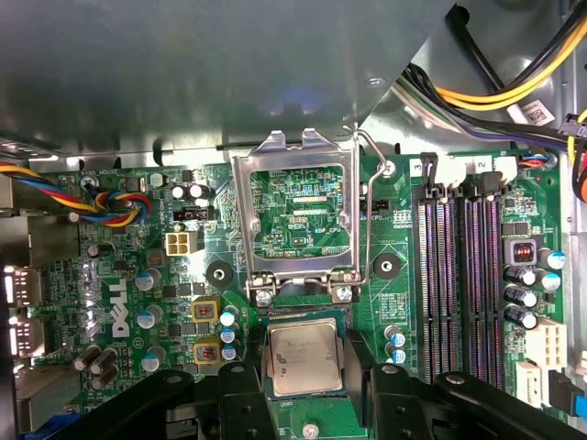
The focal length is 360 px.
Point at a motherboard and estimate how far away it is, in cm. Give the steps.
Pixel: (168, 291)
Edges: (26, 303), (561, 290)
Apparent size = √((561 − 26)² + (303 − 290)²) = 535 px
Physical size ≈ 24.0 cm
Depth = focal length × physical size / apparent size = 360 × 24.0 / 535 = 16.1 cm
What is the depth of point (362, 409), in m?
0.12
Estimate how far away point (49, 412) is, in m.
0.14
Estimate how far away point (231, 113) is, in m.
0.12
